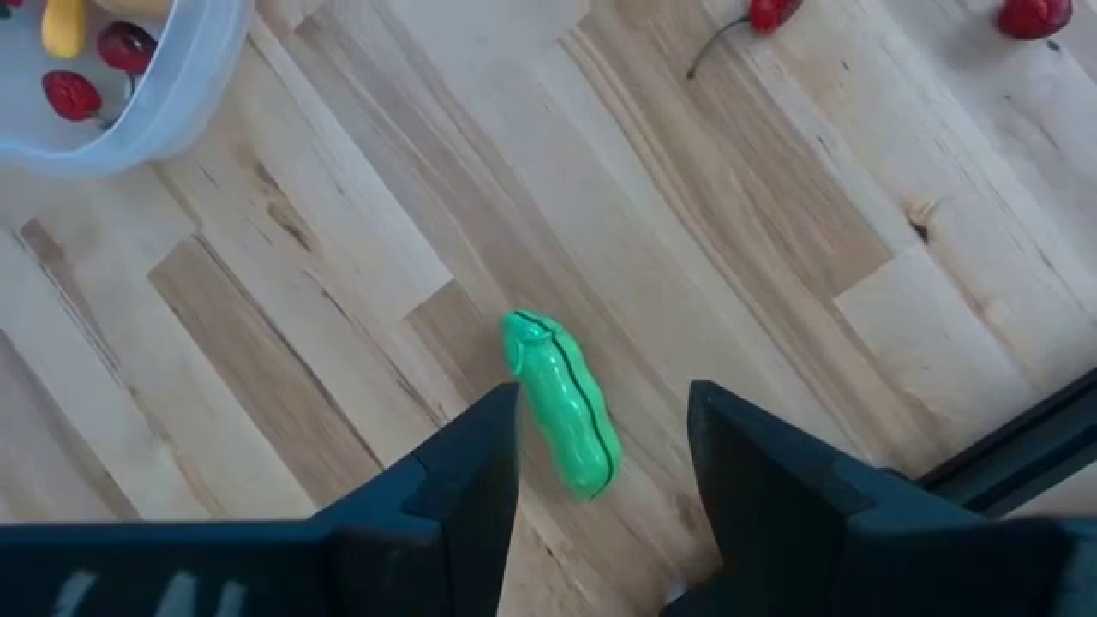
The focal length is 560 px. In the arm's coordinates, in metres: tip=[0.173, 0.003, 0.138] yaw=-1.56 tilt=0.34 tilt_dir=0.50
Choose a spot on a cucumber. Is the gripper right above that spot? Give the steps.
Cucumber: at (561, 388)
Where the gripper would land: (635, 332)
Offset right in the picture ≈ -0.030 m
Offset up in the picture ≈ -0.023 m
Picture right, in the arm's axes = (cos(yaw), sin(yaw)) = (cos(-1.56), sin(-1.56)) = (0.011, -1.000)
Picture up, in the arm's axes = (-sin(yaw), cos(yaw)) = (1.000, 0.011)
Move = offset right · picture right + offset up · picture up = -0.030 · (0.011, -1.000) + (-0.023) · (1.000, 0.011) = (-0.023, 0.030) m
Goal = tip + move = (0.173, 0.003) + (-0.023, 0.030) = (0.150, 0.033) m
Distance to move = √((-0.023)² + 0.030²) = 0.038 m
Lined up (within 0.02 m)? 0.038 ≥ 0.02, so no
